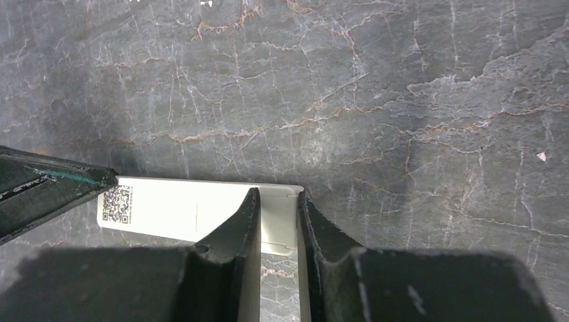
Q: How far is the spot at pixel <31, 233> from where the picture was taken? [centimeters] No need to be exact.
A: about 27 cm
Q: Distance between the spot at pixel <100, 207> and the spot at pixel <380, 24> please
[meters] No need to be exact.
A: about 0.21 m
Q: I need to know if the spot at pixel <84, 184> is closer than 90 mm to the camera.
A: no
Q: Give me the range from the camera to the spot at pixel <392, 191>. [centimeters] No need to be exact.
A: about 14 cm
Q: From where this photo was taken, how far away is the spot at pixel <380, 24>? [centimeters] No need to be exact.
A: about 14 cm
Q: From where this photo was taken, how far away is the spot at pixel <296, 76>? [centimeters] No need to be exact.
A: about 16 cm
